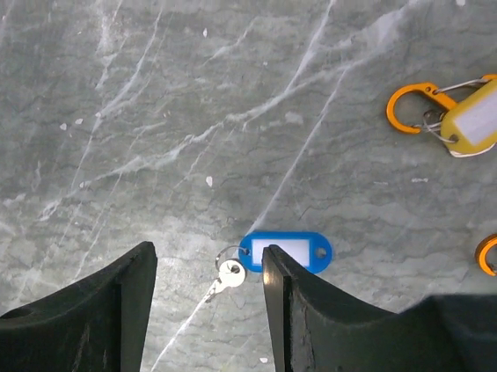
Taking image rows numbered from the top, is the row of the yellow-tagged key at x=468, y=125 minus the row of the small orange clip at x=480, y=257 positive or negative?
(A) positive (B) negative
(B) negative
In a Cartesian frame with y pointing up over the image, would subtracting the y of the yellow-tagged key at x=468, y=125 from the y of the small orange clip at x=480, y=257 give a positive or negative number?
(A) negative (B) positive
(A) negative
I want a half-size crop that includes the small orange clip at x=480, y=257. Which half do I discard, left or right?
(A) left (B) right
(A) left
